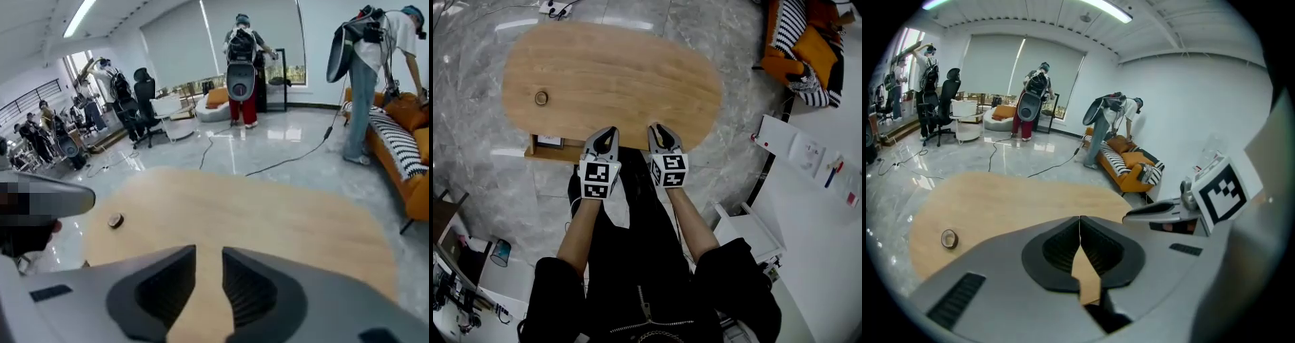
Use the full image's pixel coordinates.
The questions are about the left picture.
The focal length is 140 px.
**Which of the spot at (104,219) and the spot at (103,149) is the camera farther from?**
The spot at (103,149).

**Which is at a greater distance from the camera, the spot at (96,145) or the spot at (269,210)?**
The spot at (96,145).

**What depth does the camera see the tape roll near (116,220) at?**
405 mm.

